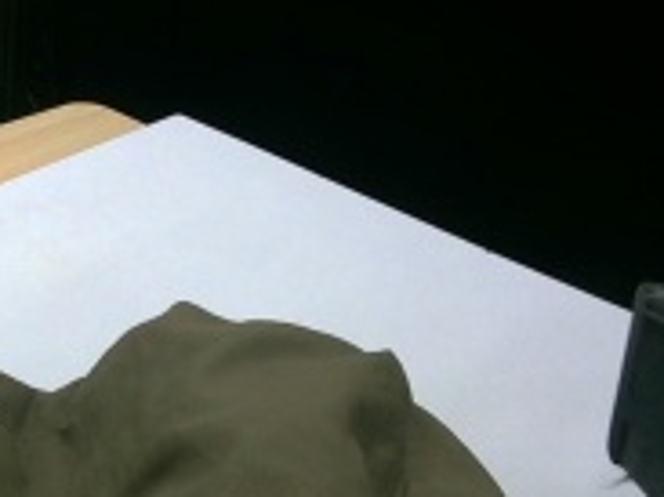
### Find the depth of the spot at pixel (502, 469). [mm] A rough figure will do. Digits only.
362

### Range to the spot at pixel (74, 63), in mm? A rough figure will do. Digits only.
1318

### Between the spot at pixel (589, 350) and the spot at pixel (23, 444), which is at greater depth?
spot at pixel (589, 350)

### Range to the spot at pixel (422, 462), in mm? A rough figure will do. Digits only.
258

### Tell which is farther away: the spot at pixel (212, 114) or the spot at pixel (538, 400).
spot at pixel (212, 114)

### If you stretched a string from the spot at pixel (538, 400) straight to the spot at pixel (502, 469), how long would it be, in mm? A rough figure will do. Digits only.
59

